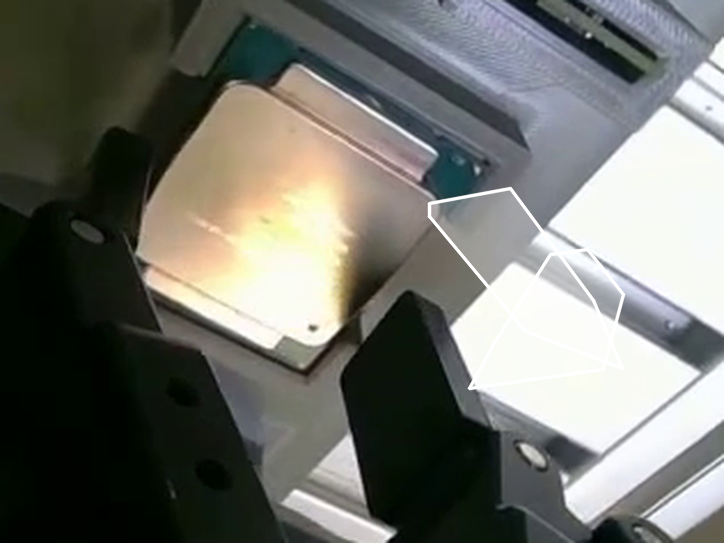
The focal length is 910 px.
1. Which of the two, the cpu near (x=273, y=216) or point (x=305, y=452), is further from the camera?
Point (x=305, y=452) is further.
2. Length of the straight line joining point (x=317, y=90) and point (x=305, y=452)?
91 millimeters
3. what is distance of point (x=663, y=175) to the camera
175 millimeters, roughly.
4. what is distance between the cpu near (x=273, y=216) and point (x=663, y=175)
Looks like 75 millimeters.
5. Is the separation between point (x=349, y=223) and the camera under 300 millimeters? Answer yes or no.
Yes.
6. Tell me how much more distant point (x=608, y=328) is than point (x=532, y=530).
Just about 96 millimeters.
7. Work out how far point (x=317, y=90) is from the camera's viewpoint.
The camera is 139 millimeters from point (x=317, y=90).
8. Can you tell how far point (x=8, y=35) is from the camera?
It's 141 millimeters away.
